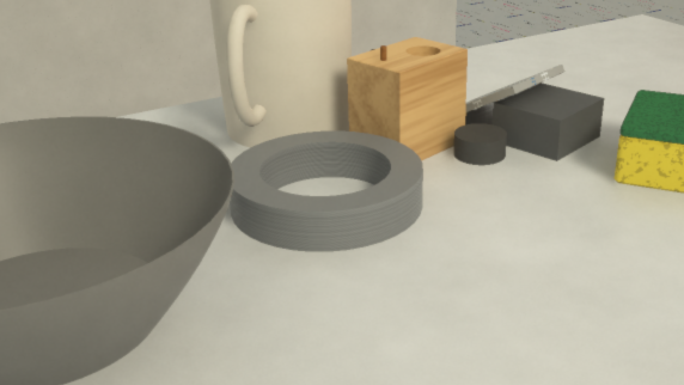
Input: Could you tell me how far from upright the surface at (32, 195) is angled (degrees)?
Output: 34
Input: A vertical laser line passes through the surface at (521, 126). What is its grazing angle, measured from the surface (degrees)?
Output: 0
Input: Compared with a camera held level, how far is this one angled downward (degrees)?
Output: 26
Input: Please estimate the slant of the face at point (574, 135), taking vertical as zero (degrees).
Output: 0
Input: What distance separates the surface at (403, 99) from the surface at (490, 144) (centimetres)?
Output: 6.5
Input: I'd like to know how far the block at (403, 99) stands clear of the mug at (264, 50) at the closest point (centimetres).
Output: 1.9
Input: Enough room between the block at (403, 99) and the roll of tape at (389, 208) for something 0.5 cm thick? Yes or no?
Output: Yes
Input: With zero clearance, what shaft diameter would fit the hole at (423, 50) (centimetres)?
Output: 2.3
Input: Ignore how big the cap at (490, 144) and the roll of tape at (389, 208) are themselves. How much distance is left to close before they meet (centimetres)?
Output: 4.6
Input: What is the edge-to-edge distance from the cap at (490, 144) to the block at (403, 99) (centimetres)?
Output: 0.5
